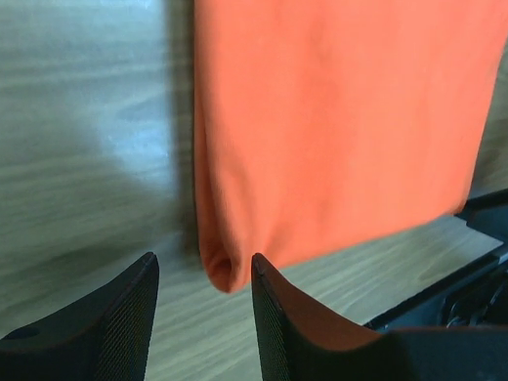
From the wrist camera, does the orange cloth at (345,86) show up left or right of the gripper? Right
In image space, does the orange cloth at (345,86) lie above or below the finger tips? Above
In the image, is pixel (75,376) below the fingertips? Yes
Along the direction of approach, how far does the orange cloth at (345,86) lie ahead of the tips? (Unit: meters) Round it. 0.08 m
